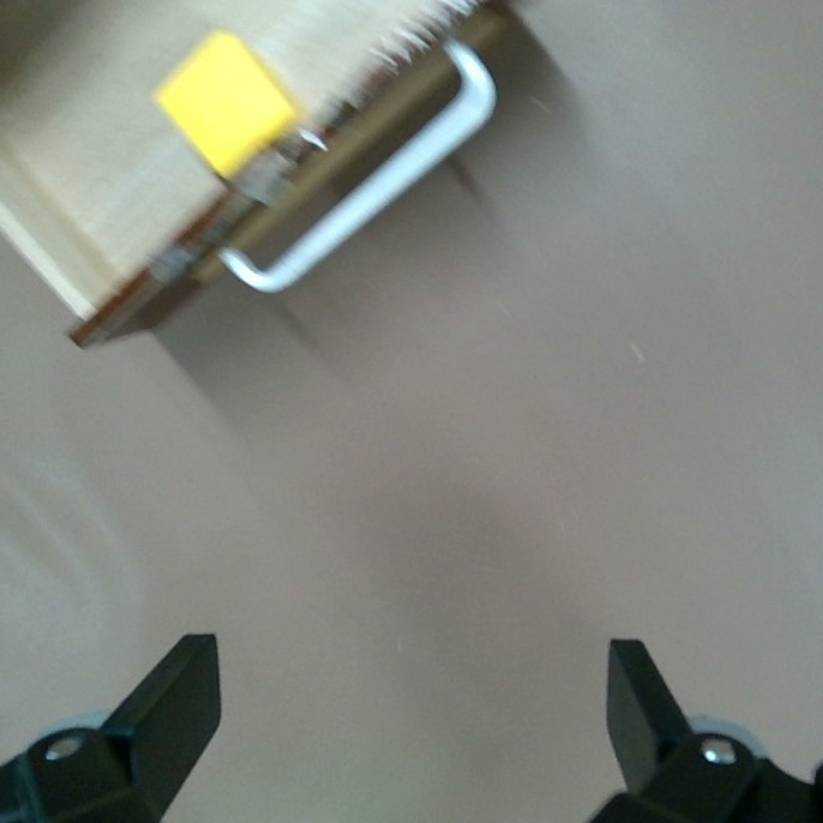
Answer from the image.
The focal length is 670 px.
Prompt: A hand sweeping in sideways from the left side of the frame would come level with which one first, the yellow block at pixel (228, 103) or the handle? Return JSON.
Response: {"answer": "the yellow block"}

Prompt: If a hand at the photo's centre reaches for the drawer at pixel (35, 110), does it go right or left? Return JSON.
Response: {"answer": "left"}

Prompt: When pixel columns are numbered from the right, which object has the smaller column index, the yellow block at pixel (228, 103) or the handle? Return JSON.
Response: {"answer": "the handle"}

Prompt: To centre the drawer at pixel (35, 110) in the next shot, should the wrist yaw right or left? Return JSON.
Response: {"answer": "left"}

